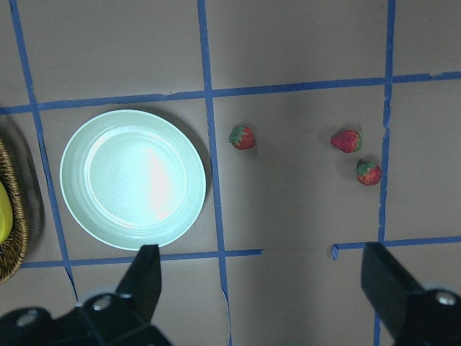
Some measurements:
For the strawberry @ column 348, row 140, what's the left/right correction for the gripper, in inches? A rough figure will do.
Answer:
right: 5 in
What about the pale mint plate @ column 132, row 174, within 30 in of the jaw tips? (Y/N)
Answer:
Y
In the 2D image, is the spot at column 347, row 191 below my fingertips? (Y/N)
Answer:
N
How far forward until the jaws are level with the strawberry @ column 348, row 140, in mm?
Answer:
about 290 mm
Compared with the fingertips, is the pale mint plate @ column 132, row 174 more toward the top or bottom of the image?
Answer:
top
